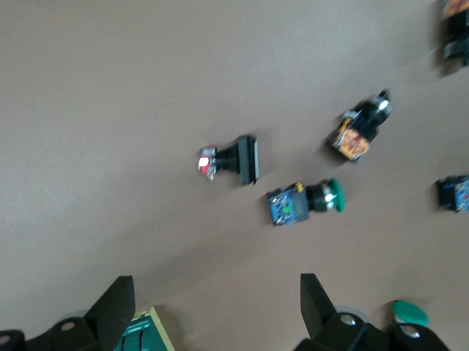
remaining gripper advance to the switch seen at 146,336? 13.6 centimeters.
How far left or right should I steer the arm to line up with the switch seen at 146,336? Left: 8.8 centimeters.
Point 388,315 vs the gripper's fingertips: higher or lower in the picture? Lower.
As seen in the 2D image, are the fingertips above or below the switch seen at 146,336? Above.
